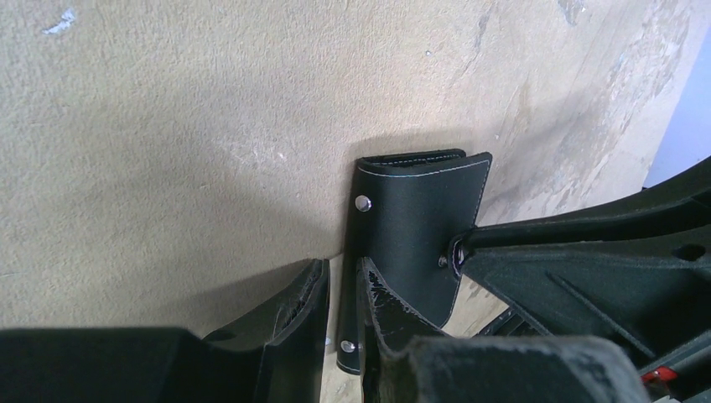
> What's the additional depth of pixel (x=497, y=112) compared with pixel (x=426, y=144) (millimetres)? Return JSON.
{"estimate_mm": 28}
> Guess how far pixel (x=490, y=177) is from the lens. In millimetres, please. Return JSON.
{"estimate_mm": 216}
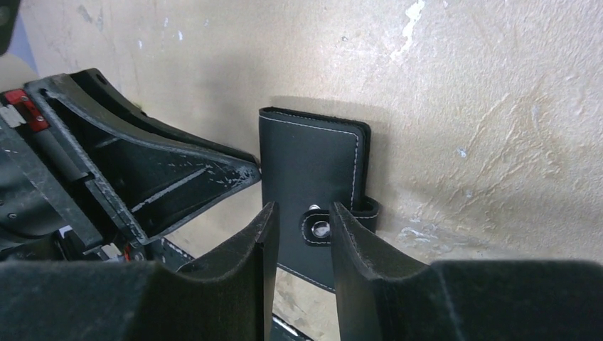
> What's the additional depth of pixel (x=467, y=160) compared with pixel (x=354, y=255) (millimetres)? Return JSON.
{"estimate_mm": 52}
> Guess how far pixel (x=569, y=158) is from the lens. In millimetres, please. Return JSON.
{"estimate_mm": 112}
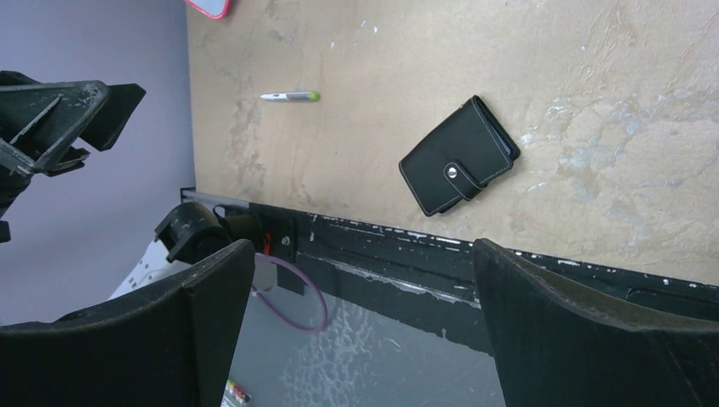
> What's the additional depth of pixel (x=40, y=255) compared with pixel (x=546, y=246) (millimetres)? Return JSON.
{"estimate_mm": 290}
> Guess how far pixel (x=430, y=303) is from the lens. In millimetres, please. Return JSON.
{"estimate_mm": 414}
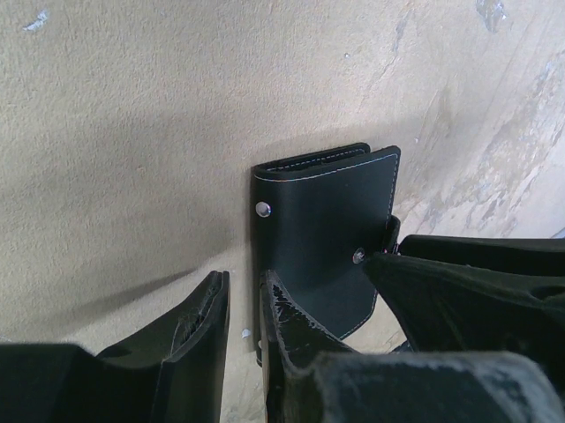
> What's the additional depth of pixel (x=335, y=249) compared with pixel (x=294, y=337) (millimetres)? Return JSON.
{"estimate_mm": 99}
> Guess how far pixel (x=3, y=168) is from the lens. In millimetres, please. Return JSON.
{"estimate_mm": 100}
